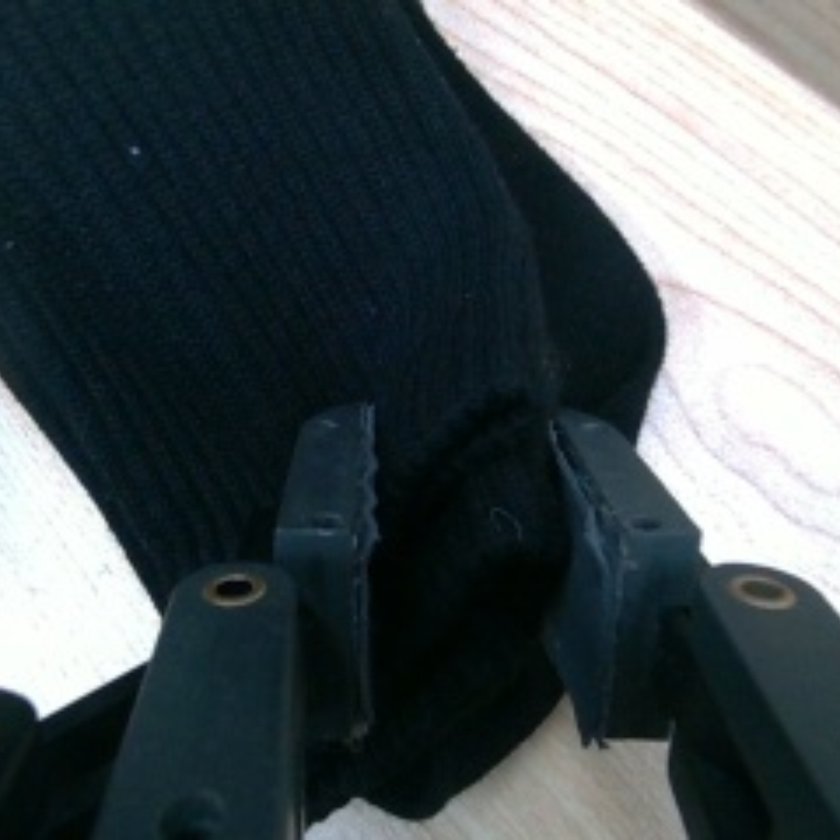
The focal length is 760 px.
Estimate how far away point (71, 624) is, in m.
0.126
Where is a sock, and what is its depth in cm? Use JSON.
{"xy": [232, 253], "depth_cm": 9.1}
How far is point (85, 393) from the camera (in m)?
0.090
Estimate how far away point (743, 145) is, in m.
0.123
